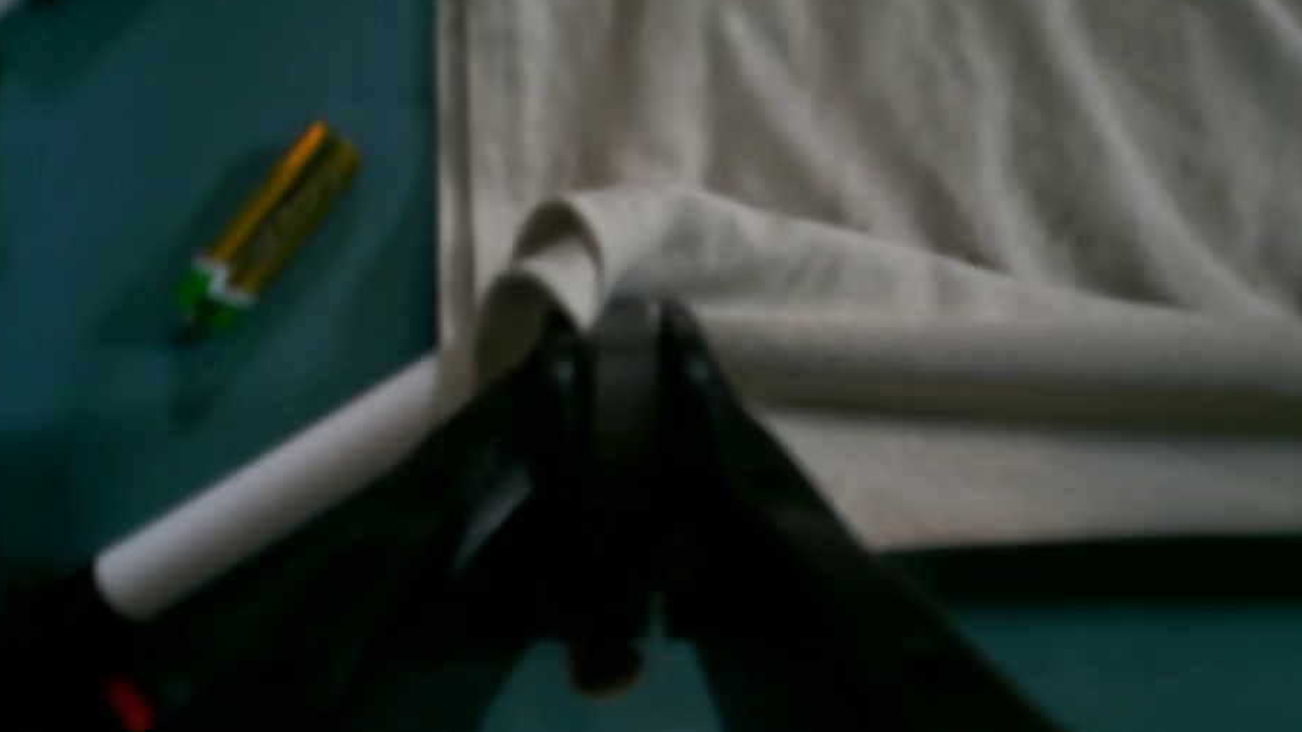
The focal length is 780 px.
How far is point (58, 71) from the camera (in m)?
0.17
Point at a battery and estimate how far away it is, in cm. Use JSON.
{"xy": [269, 227], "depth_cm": 16.7}
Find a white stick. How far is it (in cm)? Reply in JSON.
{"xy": [259, 505], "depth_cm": 16.3}
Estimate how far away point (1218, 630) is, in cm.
19.7
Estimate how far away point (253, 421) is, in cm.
17.4
